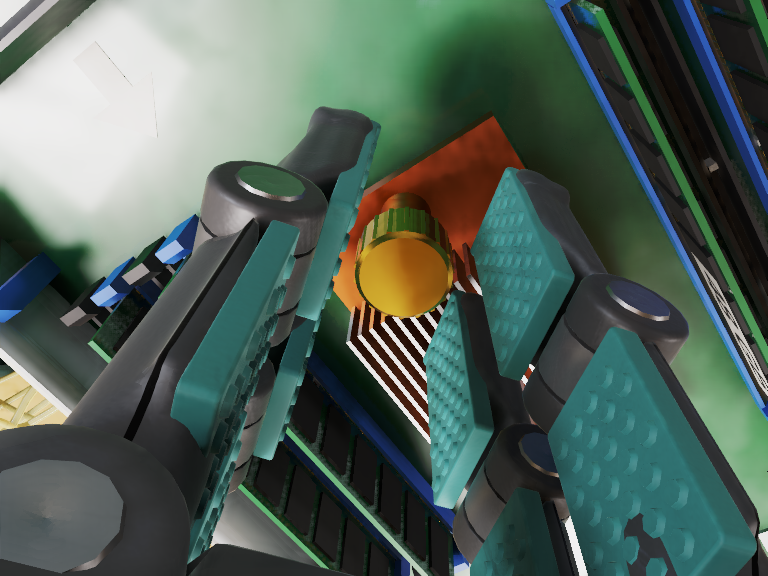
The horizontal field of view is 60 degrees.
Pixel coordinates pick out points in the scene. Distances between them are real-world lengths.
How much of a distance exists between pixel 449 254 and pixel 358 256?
0.72 inches

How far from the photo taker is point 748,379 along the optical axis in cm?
19.3

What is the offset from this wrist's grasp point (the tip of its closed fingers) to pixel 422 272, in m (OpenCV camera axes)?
(0.004, -0.004, 0.005)

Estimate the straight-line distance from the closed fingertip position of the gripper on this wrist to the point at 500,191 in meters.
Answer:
0.028

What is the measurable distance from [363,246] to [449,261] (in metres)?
0.018

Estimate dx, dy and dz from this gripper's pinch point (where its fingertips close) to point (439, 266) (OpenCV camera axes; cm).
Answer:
(0.7, -0.5, 0.4)

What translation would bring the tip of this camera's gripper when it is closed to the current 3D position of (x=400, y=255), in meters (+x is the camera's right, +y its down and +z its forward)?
(0.000, -0.007, 0.003)

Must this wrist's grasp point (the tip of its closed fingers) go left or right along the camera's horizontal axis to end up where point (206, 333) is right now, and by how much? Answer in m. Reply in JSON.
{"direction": "left", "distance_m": 0.019}

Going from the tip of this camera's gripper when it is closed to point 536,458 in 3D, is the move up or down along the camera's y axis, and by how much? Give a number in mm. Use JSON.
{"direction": "down", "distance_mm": 26}

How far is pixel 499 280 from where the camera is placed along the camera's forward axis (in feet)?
0.383

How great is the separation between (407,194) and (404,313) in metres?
0.034

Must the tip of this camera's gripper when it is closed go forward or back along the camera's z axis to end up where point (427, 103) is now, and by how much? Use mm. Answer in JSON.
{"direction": "forward", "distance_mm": 37}

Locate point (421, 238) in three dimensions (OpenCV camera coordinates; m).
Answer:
(0.007, -0.010, 0.131)

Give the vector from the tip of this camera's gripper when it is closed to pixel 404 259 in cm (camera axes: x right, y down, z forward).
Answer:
(0.0, -0.6, 0.4)

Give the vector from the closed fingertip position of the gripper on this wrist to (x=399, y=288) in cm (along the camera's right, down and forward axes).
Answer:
(0.0, 0.0, 0.7)

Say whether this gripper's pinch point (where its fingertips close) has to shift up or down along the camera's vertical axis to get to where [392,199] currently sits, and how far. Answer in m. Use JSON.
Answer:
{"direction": "up", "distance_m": 0.022}

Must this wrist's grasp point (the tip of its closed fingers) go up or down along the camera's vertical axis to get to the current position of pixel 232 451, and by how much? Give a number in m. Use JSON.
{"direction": "down", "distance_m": 0.021}

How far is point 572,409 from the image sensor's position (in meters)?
0.089

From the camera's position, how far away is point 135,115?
0.559 feet

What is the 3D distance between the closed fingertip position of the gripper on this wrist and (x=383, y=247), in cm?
1.0
